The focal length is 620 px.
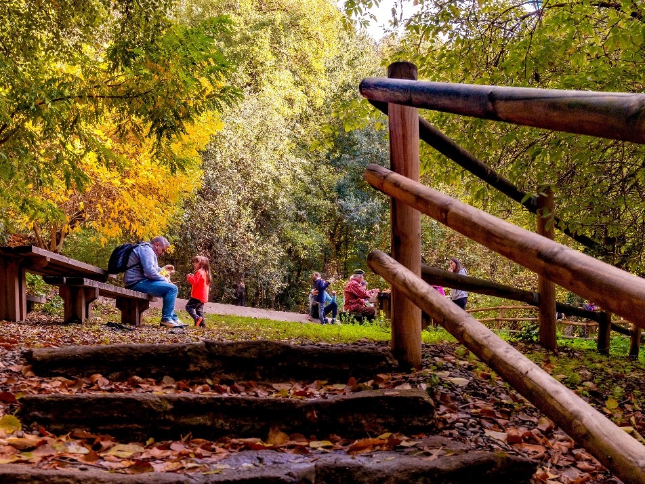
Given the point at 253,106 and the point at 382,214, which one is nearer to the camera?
the point at 253,106

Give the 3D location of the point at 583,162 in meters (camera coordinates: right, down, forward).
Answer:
(2.00, -0.61, 4.63)

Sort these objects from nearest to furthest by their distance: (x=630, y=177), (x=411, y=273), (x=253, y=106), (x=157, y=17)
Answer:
(x=411, y=273) → (x=630, y=177) → (x=157, y=17) → (x=253, y=106)

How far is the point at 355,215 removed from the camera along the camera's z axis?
85.3 feet

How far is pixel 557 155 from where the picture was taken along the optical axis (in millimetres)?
4467

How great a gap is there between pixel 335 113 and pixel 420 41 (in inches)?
51.2

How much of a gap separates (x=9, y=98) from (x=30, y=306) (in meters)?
3.60

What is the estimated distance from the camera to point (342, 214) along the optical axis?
26342mm

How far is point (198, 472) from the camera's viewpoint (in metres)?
2.23

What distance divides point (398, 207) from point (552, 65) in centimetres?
286

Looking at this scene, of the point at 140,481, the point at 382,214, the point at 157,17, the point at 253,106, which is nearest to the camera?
the point at 140,481

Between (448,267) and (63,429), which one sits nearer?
(63,429)

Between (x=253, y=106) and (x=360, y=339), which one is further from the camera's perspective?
(x=253, y=106)

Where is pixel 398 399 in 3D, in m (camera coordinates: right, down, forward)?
(0.35, 0.72, 2.82)

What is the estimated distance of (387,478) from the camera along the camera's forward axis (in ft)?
7.24

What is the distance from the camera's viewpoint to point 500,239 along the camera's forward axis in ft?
7.39

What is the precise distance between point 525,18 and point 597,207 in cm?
200

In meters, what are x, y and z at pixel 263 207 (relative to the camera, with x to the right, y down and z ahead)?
(-2.17, -1.28, 23.35)

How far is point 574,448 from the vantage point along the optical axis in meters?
2.99

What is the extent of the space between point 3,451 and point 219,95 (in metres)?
5.75

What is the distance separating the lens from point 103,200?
16.4 metres

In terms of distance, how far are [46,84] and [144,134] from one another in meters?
3.06

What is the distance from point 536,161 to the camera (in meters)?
5.80
